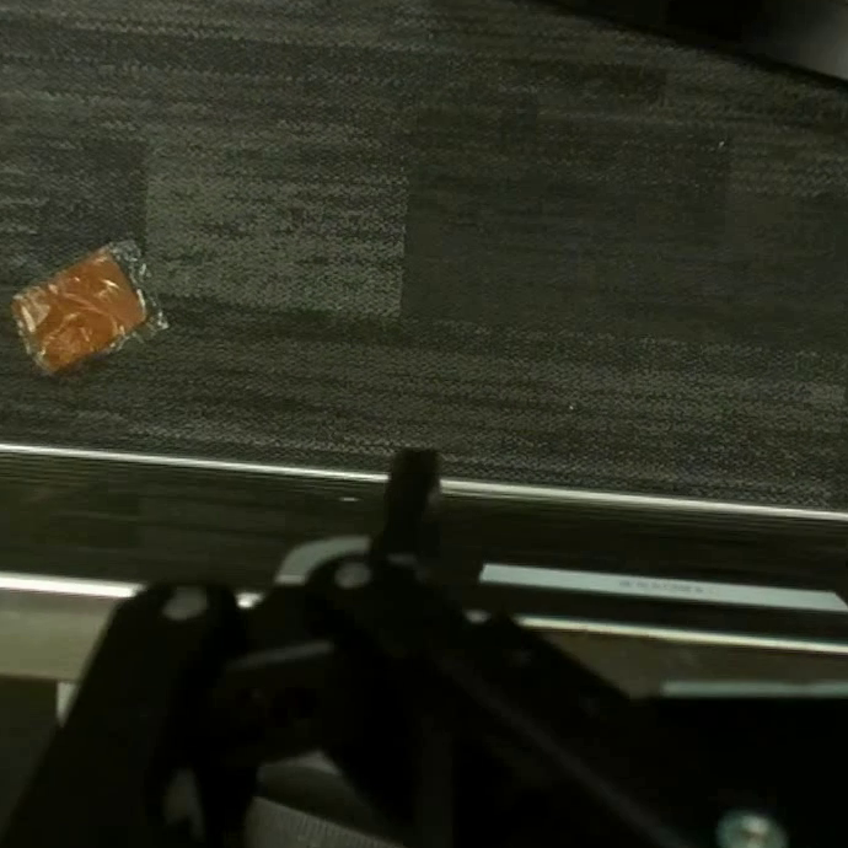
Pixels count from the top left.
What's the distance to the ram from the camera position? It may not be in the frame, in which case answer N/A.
N/A

Locate the orange packet with one point. It may not be in the frame, in which case answer N/A.
(85, 309)

